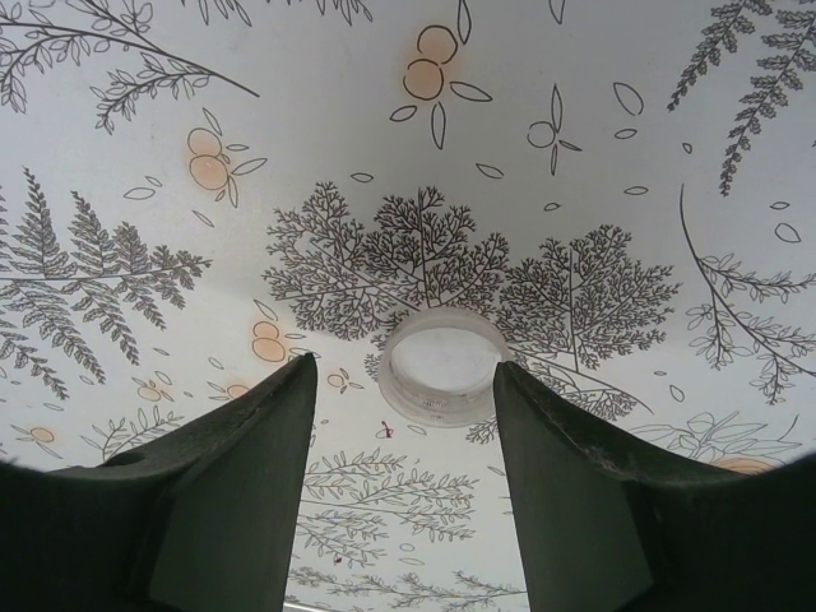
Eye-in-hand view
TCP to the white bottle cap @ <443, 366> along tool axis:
0.9 cm
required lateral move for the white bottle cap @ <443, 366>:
Right
